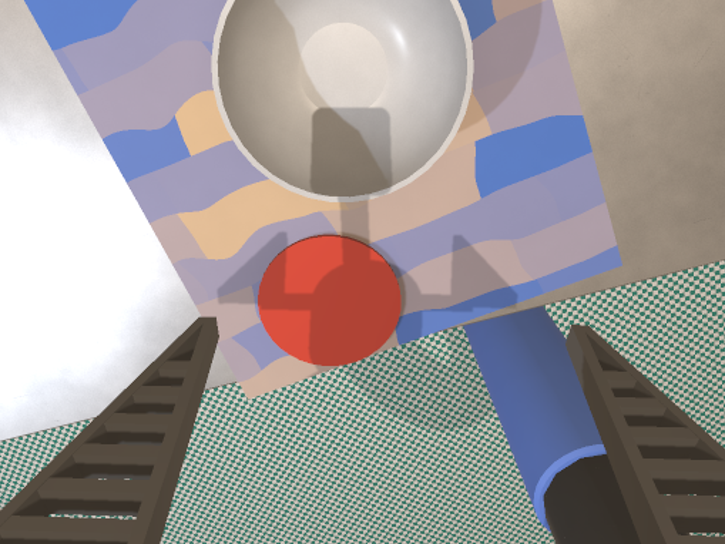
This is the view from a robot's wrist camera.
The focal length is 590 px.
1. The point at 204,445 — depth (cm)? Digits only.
120.6
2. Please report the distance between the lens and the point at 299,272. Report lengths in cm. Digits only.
36.9
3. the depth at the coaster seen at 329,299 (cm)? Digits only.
37.7
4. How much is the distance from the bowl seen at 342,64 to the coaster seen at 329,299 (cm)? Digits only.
14.4
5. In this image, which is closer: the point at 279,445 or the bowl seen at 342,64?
bowl seen at 342,64
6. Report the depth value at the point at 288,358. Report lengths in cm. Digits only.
39.7
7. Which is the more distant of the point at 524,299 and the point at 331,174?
point at 524,299
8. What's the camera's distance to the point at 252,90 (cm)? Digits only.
31.1
